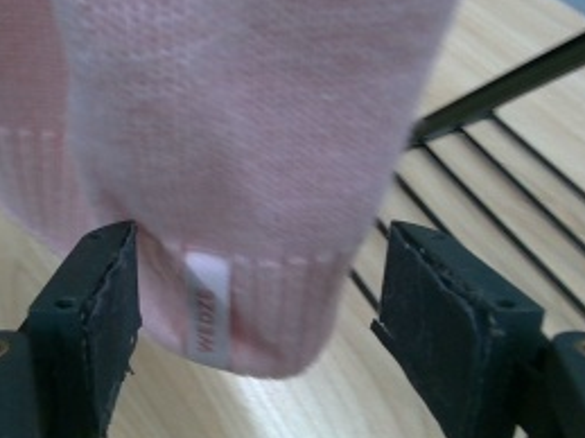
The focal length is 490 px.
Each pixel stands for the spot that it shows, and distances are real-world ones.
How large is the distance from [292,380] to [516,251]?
5.81 inches

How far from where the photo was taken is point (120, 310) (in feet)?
0.274

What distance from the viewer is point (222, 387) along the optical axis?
0.709 ft

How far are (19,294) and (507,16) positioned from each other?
415 millimetres

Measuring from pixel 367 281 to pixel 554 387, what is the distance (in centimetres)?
19.4

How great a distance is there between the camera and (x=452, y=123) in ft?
1.033

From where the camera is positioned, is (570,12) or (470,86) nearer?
(470,86)

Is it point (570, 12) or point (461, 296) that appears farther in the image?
point (570, 12)

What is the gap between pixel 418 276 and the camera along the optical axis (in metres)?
0.092

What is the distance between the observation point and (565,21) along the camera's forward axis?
0.431 meters

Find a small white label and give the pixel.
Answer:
[208,305]

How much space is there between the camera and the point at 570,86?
1.253 feet

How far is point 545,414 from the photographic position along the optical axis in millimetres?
71

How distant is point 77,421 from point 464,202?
0.891 feet

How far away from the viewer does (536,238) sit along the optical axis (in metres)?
0.295

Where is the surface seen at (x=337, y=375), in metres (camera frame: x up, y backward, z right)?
(-0.072, -0.229, 0.020)

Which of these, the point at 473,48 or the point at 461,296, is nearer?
the point at 461,296

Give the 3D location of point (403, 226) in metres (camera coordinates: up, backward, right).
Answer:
(-0.002, -0.102, 0.021)
